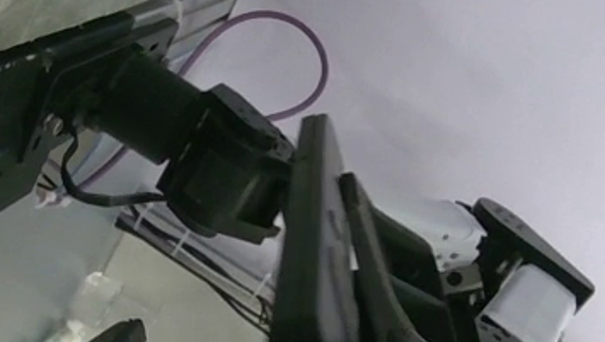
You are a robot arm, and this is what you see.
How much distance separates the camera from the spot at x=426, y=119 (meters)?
approximately 0.781 meters

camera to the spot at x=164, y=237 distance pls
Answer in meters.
approximately 0.867 meters

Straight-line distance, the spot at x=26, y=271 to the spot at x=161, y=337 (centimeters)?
approximately 59.3 centimeters

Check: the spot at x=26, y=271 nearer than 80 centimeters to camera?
yes

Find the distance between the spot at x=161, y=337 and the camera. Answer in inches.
approximately 46.7 inches

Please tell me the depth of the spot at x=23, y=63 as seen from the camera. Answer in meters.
approximately 0.400 meters

